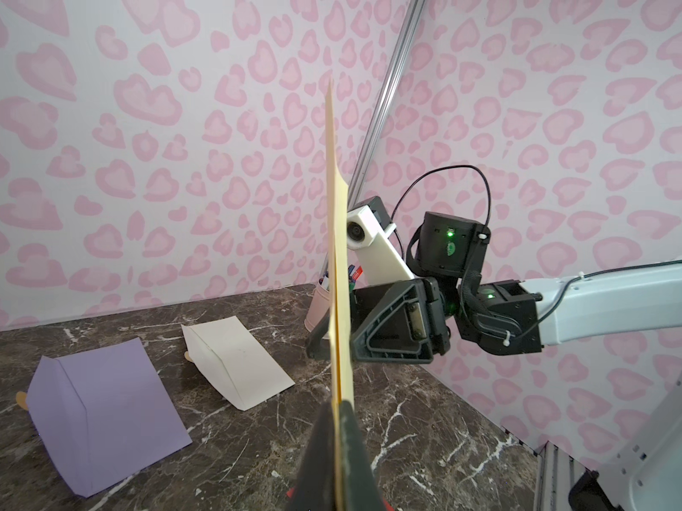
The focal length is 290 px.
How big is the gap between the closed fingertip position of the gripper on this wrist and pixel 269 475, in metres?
0.377

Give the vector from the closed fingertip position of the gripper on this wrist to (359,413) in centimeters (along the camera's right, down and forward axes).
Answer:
(3.5, 22.6, 44.0)

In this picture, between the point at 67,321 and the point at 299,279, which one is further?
the point at 299,279

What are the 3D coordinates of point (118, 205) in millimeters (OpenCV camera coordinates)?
(-388, -82, 492)

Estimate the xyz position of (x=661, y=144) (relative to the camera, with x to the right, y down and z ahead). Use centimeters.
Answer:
(61.8, -20.1, 56.2)

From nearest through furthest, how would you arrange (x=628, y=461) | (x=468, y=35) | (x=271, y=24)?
(x=628, y=461) → (x=271, y=24) → (x=468, y=35)

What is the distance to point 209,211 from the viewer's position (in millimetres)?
621

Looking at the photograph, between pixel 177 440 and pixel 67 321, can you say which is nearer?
pixel 177 440

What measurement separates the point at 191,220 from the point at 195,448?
15.77 inches

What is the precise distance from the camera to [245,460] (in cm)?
38.7

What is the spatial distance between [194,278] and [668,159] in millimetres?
997

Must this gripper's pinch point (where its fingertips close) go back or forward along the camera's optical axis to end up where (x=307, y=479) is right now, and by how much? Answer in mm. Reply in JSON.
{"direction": "back", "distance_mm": 32}

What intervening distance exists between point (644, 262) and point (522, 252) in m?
0.207

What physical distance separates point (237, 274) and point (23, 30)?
0.518m

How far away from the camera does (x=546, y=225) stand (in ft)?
2.203

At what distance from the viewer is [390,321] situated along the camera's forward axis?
0.802ft

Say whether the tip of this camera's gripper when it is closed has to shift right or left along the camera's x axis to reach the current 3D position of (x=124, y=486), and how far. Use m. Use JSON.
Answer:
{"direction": "left", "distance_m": 0.240}

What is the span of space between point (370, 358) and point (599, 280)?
0.260 meters

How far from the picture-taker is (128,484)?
0.318 metres

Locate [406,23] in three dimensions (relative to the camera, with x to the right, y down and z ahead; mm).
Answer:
(183, -610, 806)

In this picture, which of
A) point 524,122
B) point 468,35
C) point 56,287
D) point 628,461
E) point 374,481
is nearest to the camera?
point 374,481

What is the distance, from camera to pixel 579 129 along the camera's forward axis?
631mm

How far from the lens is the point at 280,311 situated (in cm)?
74.2

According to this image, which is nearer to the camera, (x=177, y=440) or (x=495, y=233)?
(x=177, y=440)

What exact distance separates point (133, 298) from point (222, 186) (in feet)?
0.914

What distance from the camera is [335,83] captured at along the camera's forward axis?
0.728 m

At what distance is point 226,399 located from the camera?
0.457 meters
